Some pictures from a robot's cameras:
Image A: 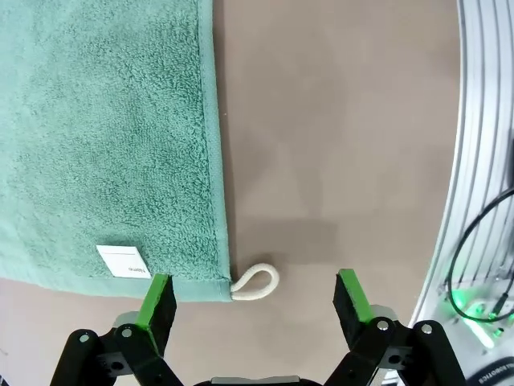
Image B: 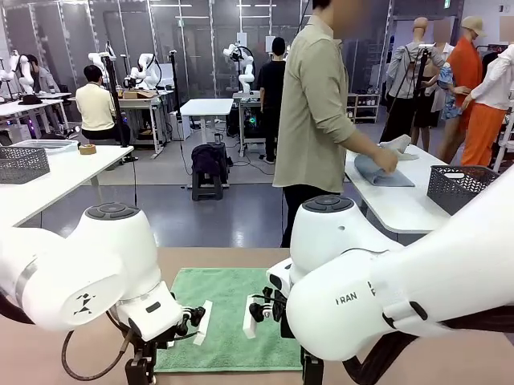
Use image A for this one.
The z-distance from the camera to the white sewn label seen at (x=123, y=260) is 17.8 cm.
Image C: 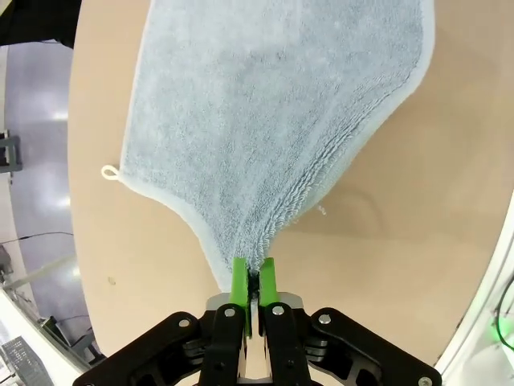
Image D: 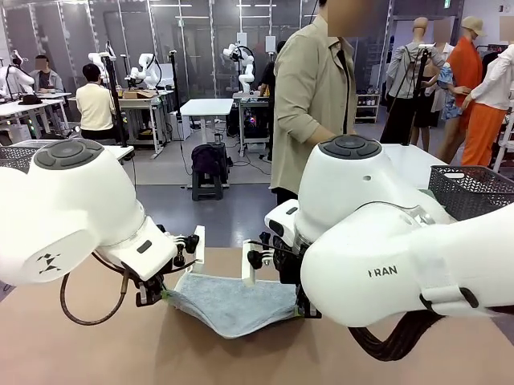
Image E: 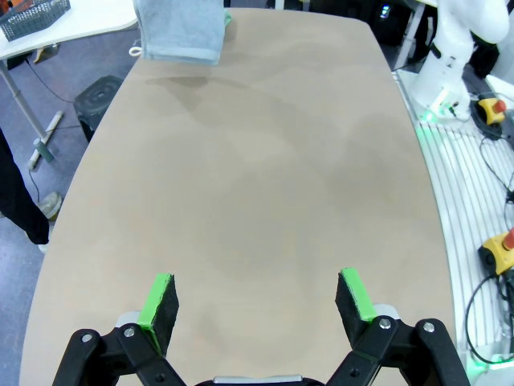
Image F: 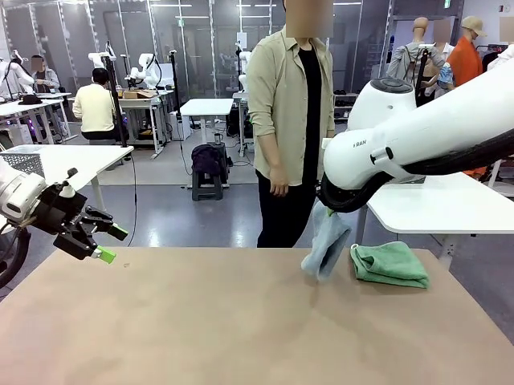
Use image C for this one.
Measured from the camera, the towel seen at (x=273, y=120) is 26.2 cm away.
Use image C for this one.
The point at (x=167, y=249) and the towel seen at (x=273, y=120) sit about 21.7 cm from each other.
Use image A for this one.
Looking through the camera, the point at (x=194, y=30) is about 12.8 cm away.
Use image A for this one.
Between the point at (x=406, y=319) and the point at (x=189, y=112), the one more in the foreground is the point at (x=189, y=112).
